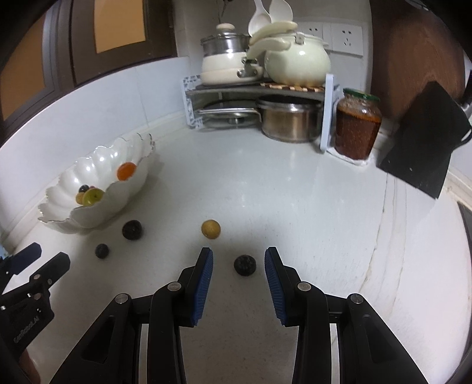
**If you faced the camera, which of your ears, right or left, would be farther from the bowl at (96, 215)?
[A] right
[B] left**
B

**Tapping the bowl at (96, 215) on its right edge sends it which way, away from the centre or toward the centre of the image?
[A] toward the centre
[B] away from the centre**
B

